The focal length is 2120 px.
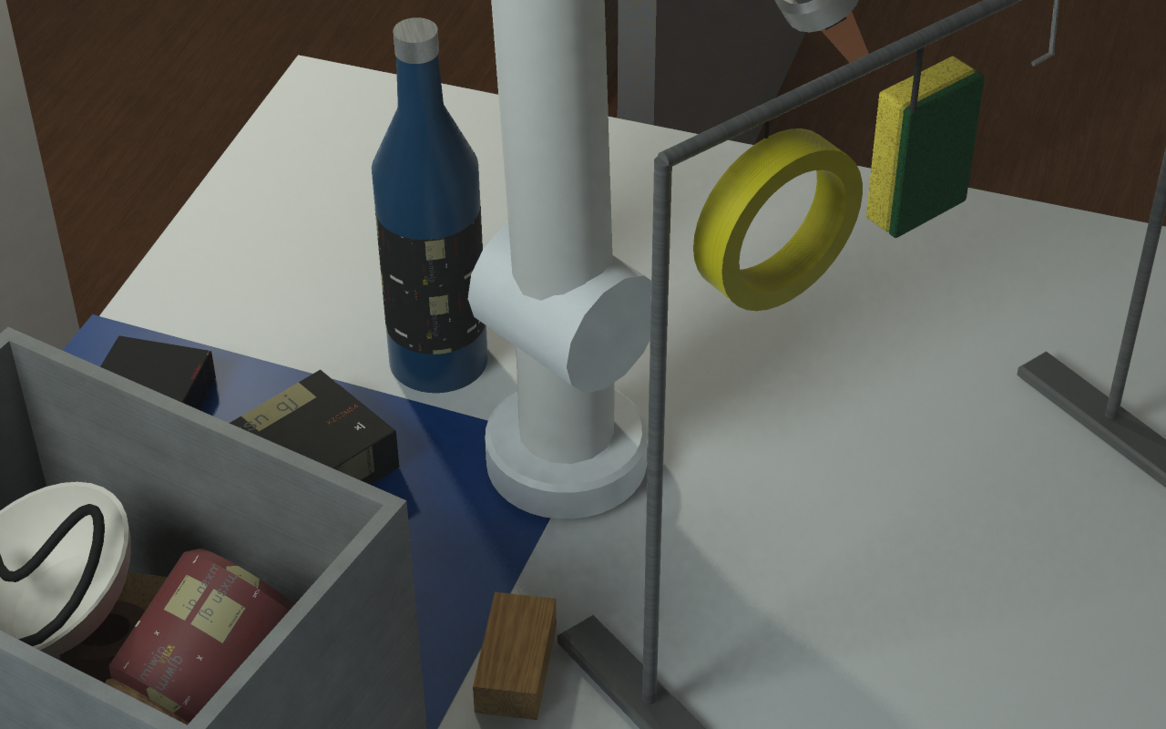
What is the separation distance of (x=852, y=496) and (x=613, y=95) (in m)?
2.004

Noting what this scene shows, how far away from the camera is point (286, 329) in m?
1.657

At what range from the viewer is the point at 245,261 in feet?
5.633

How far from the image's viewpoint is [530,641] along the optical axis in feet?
4.562

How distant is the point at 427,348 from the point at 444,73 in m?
1.984

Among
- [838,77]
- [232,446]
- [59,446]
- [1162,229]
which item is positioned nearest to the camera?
[838,77]

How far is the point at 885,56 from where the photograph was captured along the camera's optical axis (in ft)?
3.736

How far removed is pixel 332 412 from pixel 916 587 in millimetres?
433

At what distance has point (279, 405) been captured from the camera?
1.538 metres

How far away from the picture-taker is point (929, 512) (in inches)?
59.46

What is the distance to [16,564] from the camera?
130.4 centimetres

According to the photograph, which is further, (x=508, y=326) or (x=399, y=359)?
(x=399, y=359)

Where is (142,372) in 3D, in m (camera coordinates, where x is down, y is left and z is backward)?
(0.006, 0.328, -1.578)

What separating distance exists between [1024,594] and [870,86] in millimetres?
2108

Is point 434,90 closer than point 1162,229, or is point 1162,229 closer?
point 434,90

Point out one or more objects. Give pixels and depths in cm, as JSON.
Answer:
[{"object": "block", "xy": [515, 656], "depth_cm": 138.1}]

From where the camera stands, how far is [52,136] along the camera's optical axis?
337.6cm

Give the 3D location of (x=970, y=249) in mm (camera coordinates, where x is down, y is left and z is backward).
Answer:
(-94, -315, -1724)
